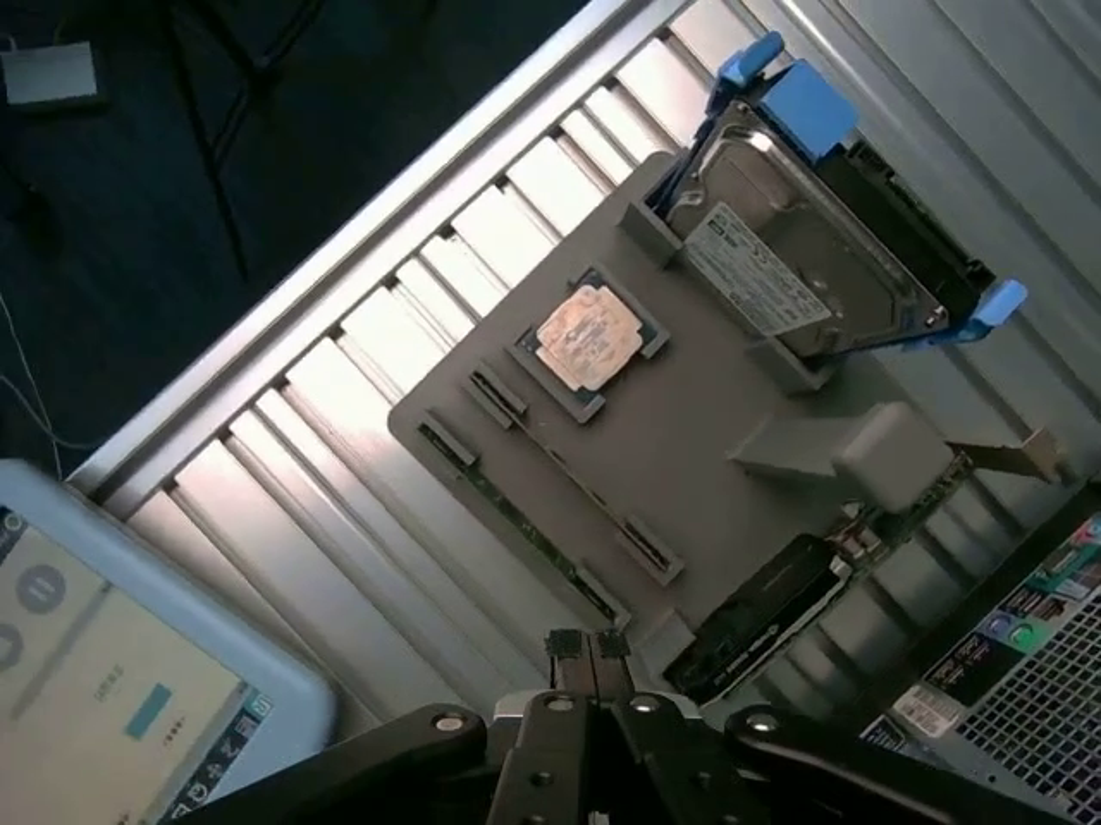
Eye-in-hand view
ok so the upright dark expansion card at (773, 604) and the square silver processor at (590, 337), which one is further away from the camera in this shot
the square silver processor
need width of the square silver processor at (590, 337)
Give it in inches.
1.9 in
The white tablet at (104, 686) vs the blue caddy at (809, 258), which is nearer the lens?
the blue caddy
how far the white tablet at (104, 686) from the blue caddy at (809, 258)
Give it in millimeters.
371 mm
